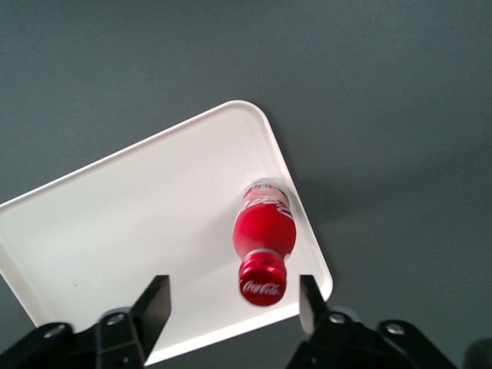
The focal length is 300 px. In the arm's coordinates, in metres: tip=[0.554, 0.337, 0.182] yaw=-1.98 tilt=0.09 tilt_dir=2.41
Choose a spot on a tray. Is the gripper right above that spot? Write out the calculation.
Tray: pixel (138, 231)
Going straight down, the gripper lands at: (238, 243)
Gap right in the picture ≈ -0.128 m
Gap up in the picture ≈ -0.040 m (measured parallel to the ground, though from here the point appears above the landing spot)
Picture right, in the arm's axes = (cos(yaw), sin(yaw)) = (cos(-1.98), sin(-1.98)) = (-0.398, -0.917)
Picture up, in the arm's axes = (-sin(yaw), cos(yaw)) = (0.917, -0.398)
Move = gap right × picture right + gap up × picture up = -0.128 × (-0.398, -0.917) + (-0.040) × (0.917, -0.398) = (0.014, 0.133) m
New position = tip + move = (0.554, 0.337) + (0.014, 0.133) = (0.568, 0.470) m
Length of the move = √(0.014² + 0.133²) = 0.134 m
Lined up (within 0.02 m)? 0.134 ≥ 0.02, so no
